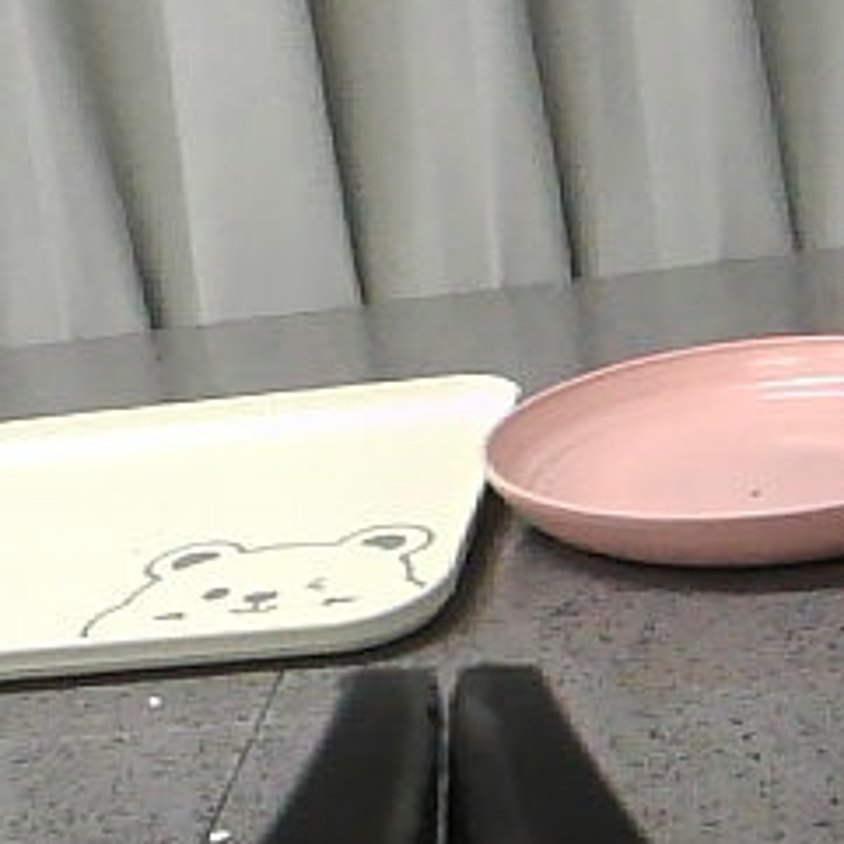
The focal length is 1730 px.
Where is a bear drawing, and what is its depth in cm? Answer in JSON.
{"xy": [218, 583], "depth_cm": 58.8}
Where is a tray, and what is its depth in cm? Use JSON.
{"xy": [264, 523], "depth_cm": 64.1}
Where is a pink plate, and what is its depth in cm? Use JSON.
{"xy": [786, 450], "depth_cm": 62.5}
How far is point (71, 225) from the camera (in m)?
1.024
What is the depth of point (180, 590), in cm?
58.7
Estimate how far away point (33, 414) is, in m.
0.875
